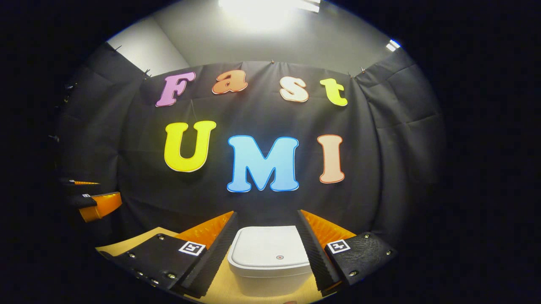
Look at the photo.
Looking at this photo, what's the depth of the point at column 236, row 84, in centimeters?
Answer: 65.8
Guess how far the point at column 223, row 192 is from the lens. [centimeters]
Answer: 56.3
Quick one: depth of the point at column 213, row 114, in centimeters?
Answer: 61.4
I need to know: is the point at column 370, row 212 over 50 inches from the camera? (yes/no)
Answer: No.
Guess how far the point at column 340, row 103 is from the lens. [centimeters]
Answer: 69.4
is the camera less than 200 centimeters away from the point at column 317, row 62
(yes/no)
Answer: Yes.
